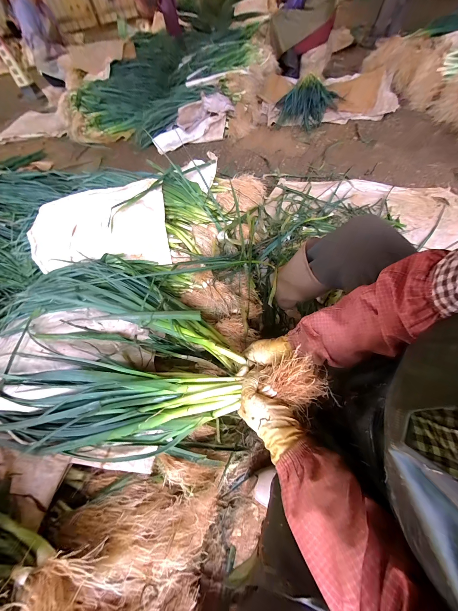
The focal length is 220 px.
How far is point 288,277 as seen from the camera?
0.668m

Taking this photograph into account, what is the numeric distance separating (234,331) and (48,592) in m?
0.492

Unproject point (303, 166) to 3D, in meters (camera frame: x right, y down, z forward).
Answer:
(0.431, -0.800, 1.280)

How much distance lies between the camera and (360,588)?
19.9cm

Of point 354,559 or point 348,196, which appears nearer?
point 354,559

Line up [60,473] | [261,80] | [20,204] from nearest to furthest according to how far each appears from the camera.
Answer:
[60,473], [20,204], [261,80]

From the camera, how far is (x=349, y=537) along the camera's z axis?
21.6cm

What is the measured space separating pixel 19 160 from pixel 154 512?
2.449 m

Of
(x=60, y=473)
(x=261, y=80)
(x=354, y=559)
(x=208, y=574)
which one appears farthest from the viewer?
(x=261, y=80)

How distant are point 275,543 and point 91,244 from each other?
805 millimetres

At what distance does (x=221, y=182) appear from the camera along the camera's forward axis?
0.872m

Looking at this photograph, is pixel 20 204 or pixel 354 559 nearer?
pixel 354 559

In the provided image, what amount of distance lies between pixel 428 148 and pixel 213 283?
64.22 inches

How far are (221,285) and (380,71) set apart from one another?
239.7 centimetres

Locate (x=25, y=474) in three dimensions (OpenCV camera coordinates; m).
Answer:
(-0.395, 0.327, 0.431)

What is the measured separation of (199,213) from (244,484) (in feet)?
2.595

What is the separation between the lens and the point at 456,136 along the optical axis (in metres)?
1.282

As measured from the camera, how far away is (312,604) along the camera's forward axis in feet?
0.710

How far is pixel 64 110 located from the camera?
183.4cm

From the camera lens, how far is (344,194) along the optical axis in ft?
3.628

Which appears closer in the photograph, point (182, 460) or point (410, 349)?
point (410, 349)

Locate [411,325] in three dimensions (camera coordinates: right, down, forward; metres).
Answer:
(0.238, 0.026, 0.290)

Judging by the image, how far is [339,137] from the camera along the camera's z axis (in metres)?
1.423
